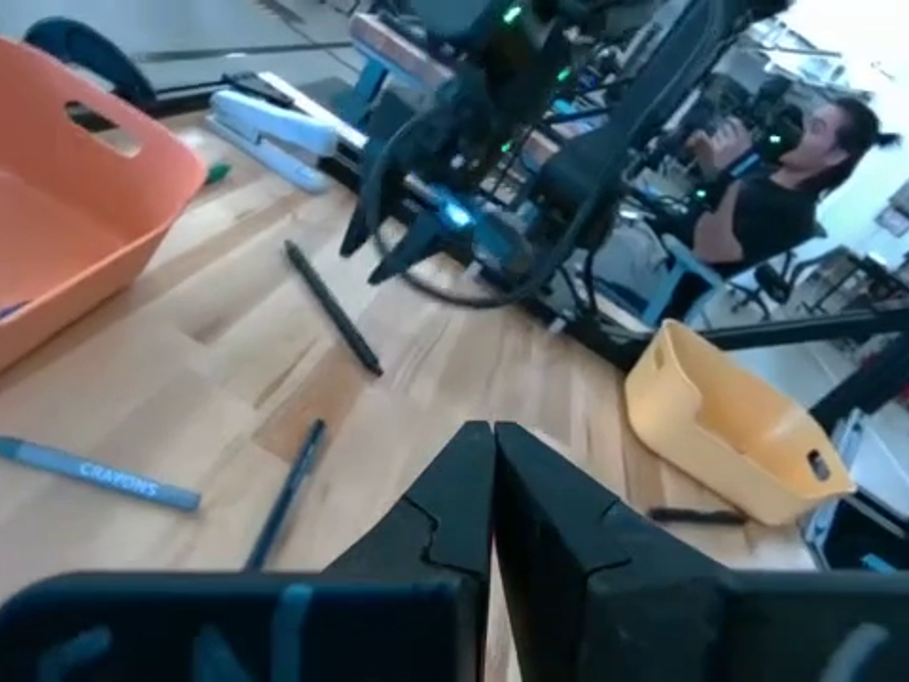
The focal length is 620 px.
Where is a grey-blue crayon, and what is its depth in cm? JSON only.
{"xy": [44, 457], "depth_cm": 25.3}
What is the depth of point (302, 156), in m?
0.584
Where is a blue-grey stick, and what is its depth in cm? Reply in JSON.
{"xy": [303, 461], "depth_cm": 32.8}
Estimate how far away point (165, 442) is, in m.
0.294
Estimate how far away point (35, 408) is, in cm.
26.9
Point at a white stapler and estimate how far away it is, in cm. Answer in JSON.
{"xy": [254, 124], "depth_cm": 56.9}
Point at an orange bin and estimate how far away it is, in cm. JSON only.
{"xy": [6, 216], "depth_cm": 34.1}
